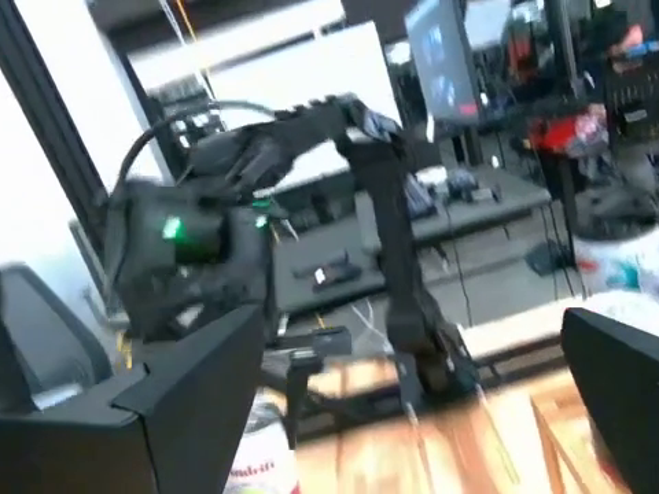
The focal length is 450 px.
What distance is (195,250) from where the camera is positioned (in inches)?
13.81

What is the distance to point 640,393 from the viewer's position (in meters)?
0.073

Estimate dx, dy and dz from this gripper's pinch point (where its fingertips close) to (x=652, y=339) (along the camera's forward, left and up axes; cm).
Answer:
(-2.9, -3.8, 0.0)

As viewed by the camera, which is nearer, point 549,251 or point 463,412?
point 463,412

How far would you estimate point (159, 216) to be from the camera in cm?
34.9

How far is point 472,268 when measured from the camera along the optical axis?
2981 mm

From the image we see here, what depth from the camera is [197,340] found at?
85 mm

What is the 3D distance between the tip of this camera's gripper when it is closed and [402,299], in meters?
0.539

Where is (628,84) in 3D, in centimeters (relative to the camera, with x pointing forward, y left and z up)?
(190.0, -138.8, 76.0)

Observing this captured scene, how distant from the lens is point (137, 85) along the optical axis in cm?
339.4

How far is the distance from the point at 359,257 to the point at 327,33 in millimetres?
2454

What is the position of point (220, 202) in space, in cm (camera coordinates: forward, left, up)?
(38.3, 8.9, 3.7)

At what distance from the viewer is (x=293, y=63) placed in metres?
3.128

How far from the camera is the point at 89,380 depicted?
172.6 cm

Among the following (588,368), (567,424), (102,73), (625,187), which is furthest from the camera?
(102,73)

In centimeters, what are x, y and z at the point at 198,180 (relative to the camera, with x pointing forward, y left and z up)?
(40.2, 11.2, 5.8)

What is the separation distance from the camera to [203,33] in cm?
321.6

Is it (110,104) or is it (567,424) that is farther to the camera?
(110,104)

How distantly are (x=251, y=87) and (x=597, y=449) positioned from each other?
10.669ft

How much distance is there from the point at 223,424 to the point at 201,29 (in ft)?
11.795

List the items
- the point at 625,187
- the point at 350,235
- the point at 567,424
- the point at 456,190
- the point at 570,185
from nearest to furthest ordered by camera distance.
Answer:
the point at 567,424 → the point at 456,190 → the point at 350,235 → the point at 570,185 → the point at 625,187

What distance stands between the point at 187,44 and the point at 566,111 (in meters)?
2.584

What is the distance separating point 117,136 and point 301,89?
4.280 feet

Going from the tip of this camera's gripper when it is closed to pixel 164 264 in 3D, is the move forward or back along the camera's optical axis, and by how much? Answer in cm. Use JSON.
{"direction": "forward", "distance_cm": 23.1}

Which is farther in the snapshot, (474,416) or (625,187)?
(625,187)

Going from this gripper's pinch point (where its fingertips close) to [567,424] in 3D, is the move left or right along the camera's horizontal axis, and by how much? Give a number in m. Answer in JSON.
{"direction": "right", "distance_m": 0.172}

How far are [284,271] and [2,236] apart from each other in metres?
1.966
